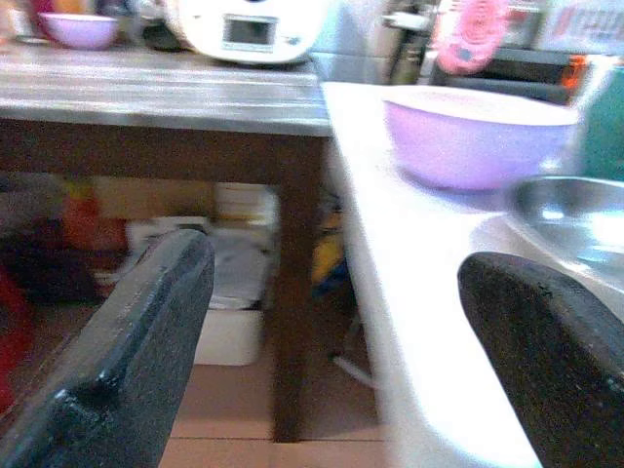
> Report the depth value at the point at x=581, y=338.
64 millimetres.
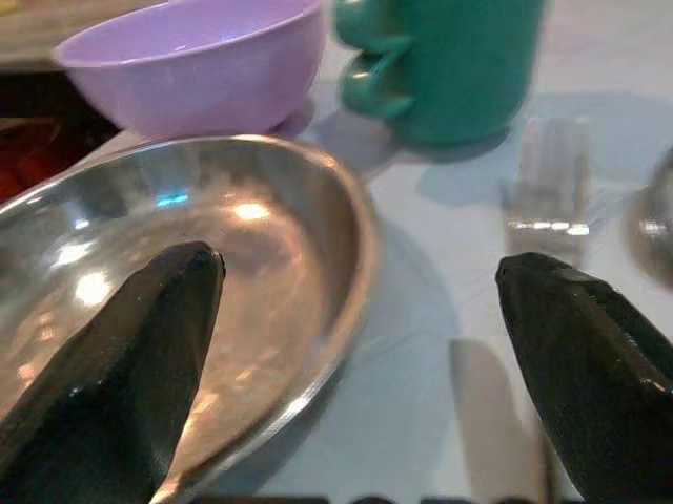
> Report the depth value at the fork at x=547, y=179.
164 millimetres.
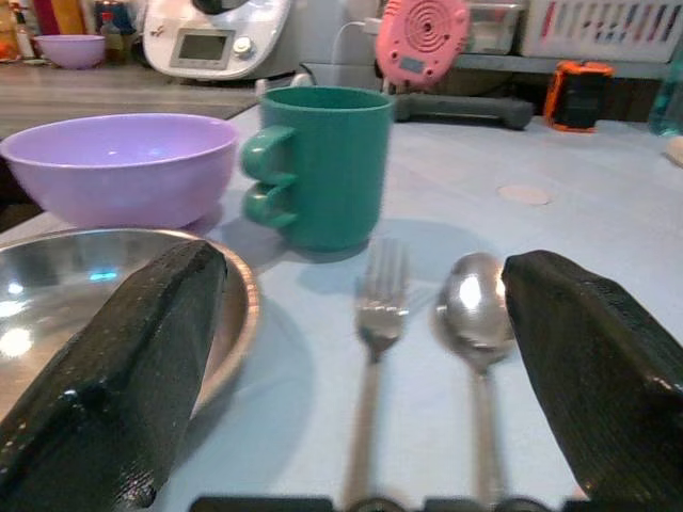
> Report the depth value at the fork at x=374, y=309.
217 millimetres.
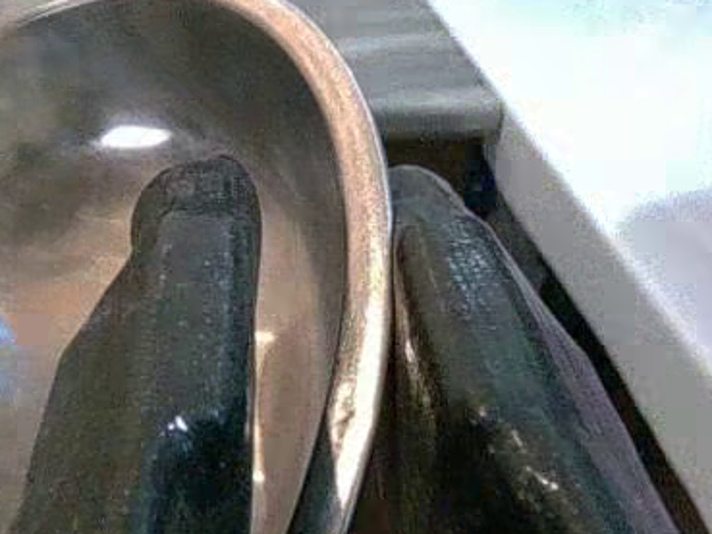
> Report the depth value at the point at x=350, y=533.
70 millimetres.
